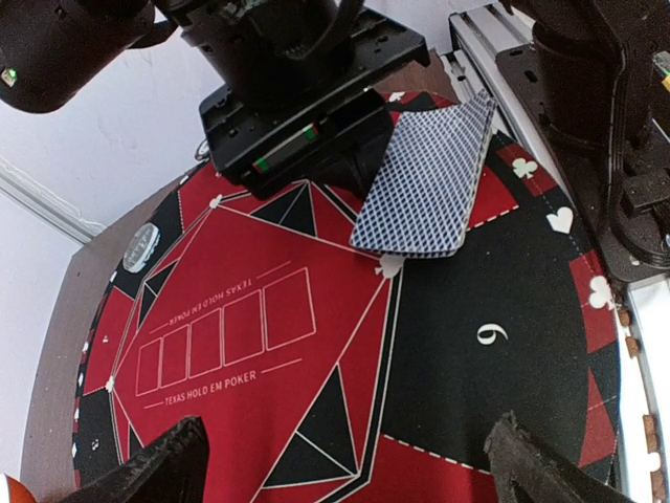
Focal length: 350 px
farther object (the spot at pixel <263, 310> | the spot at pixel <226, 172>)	The spot at pixel <263, 310>
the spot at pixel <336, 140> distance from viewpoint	15 cm
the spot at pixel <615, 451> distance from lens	10 cm
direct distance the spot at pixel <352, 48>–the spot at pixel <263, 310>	16 cm
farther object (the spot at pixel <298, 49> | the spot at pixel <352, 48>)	The spot at pixel <352, 48>
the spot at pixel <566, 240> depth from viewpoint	15 cm
